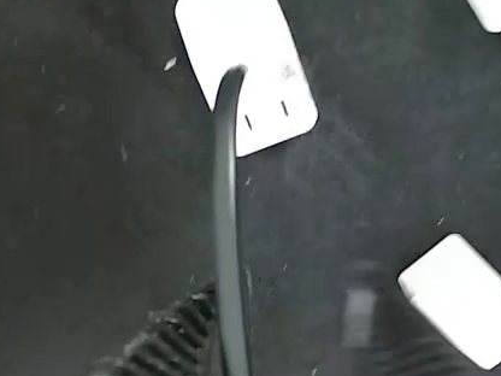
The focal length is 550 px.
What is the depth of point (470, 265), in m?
0.187
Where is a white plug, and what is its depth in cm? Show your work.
Location: (230, 19)
Edges: (193, 67), (289, 31)
Span in the image = √((289 - 193)² + (67 - 31)²) = 103 px
True span ≈ 3.1 cm
Depth = focal length × true span / span in the image = 550 × 3.1 / 103 = 16.6 cm
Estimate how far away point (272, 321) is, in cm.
22.2
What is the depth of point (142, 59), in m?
0.179
